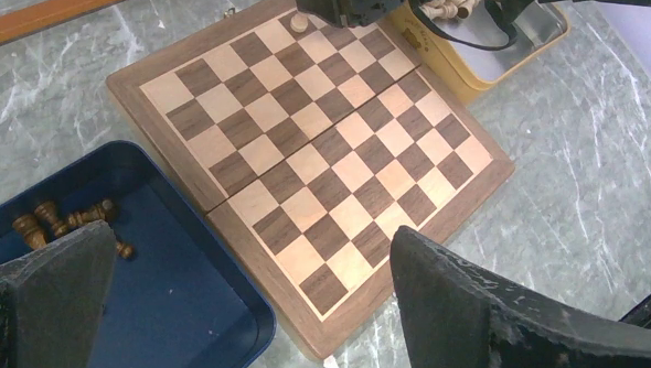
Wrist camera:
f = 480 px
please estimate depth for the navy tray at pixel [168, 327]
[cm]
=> 34.9 centimeters
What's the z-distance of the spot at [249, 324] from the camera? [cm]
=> 37.1 centimeters
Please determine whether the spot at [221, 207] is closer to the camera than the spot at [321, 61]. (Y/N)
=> Y
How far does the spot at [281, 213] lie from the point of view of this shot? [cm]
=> 39.3 centimeters
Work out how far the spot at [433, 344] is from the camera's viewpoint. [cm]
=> 11.4 centimeters
